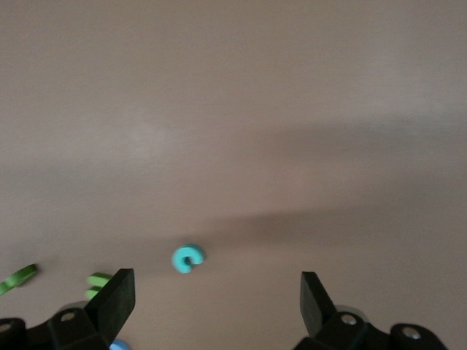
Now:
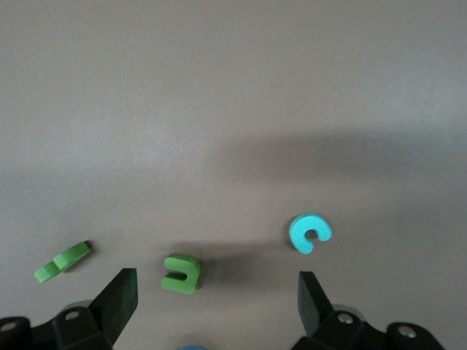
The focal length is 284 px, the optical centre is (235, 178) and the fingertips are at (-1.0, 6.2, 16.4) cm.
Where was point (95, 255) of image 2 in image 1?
[39, 274]
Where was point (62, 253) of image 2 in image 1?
[12, 275]
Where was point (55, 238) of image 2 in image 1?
[9, 262]
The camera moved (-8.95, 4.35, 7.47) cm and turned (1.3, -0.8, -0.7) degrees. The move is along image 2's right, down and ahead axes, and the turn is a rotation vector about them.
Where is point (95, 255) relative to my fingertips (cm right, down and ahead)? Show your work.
Match in image 1: (39, 274)
Lens distortion: small
With the camera's turn undone = (39, 274) rotated by (-1.3, 0.8, 0.7) degrees = (42, 278)
Shift in x = 42 − 95 = -53 px
Pixels from centre = 42 − 235 = -193 px
Depth = (focal length × move right − pixels from centre × move ahead) / shift = (284 × (-8.95) − (-193) × 7.47) / (-53) = (-2541.8 − (-1441.71)) / (-53) = -1100.09 / (-53) = 20.8 cm
Right of the camera ≈ -10.4 cm
Down from the camera ≈ 5.7 cm
From the fingertips = (right, down, depth) − fingertips = (-10.4, 5.7, 20.8) − (-1.0, 6.2, 16.4) = (-9.4, -0.5, 4.4) cm
Between the fingers? no
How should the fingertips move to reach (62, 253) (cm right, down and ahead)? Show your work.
Match in image 1: (12, 275)
Lens distortion: small
With the camera's turn undone = (12, 275) rotated by (-1.3, 0.8, 0.7) degrees = (15, 278)
Shift in x = 15 − 62 = -47 px
Pixels from centre = 15 − 235 = -220 px
Depth = (focal length × move right − pixels from centre × move ahead) / shift = (284 × (-8.95) − (-220) × 7.47) / (-47) = (-2541.8 − (-1643.4)) / (-47) = -898.4 / (-47) = 19.1 cm
Right of the camera ≈ -11.8 cm
Down from the camera ≈ 5.1 cm
From the fingertips = (right, down, depth) − fingertips = (-11.8, 5.1, 19.1) − (-1.0, 6.2, 16.4) = (-10.8, -1.1, 2.7) cm
Between the fingers? no
